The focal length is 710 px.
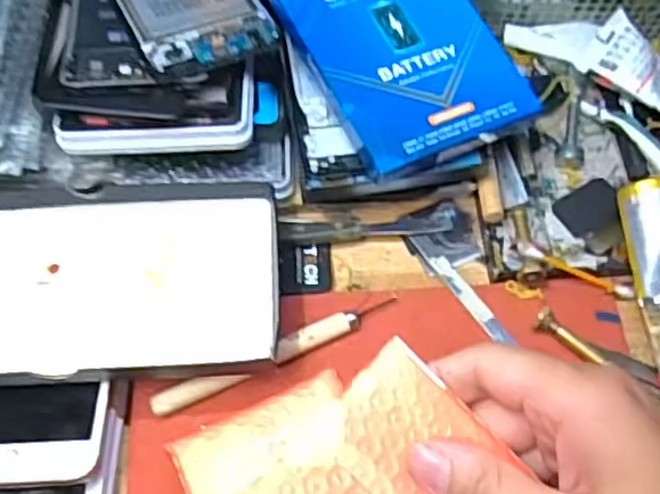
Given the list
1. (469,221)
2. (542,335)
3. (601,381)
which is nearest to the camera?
(601,381)

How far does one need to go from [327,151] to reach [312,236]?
4.8 cm

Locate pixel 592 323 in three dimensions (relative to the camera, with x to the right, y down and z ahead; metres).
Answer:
(0.141, 0.041, 0.373)

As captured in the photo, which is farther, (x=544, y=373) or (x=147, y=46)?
(x=147, y=46)

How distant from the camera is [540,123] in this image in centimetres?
43.9

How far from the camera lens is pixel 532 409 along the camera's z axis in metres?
0.239

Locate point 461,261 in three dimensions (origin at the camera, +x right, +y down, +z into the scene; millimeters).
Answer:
(75, 8, 399)

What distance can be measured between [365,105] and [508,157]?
96 millimetres

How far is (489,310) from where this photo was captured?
375 mm

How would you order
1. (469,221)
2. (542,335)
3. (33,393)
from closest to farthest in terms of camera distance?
(33,393), (542,335), (469,221)

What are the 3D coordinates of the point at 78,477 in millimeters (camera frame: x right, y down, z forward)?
(-110, 101, 316)

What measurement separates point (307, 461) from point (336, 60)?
214 mm

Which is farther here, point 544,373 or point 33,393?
point 33,393

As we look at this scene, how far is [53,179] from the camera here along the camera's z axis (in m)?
0.390

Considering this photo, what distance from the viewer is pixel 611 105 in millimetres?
437

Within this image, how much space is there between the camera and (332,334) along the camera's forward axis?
36.3 centimetres

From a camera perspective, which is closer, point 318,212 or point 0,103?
point 0,103

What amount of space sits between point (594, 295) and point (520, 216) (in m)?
0.059

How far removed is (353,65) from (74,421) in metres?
0.223

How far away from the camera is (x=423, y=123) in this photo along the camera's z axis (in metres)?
0.365

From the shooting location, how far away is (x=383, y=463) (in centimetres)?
26.0

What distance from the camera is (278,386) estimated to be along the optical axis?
356 mm

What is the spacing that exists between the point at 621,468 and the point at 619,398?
22mm
